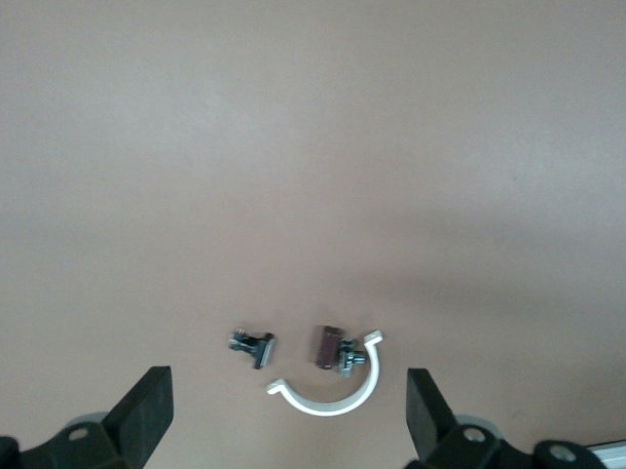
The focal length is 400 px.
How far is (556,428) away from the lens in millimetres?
643

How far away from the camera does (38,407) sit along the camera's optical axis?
0.66 m

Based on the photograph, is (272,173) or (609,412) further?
(609,412)

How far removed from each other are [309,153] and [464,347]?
0.39m

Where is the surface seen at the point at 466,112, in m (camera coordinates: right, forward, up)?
(0.217, 0.564, 0.173)

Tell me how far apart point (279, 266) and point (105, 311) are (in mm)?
289

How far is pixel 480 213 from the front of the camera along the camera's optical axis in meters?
0.59

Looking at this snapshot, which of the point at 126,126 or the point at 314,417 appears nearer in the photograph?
the point at 126,126

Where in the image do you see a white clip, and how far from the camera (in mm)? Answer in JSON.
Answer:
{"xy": [327, 402], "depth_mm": 646}

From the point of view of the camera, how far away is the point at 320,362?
1.996 ft

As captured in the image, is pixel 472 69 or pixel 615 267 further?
pixel 615 267

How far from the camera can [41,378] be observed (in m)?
0.65

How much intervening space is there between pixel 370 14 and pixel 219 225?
1.202ft

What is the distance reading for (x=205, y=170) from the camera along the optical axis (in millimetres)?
589

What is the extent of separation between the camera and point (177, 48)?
0.56 m

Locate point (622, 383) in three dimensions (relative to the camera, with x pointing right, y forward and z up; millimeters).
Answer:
(495, 627, -239)

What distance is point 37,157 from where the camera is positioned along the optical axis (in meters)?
0.59

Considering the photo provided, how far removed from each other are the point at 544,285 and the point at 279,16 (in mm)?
554
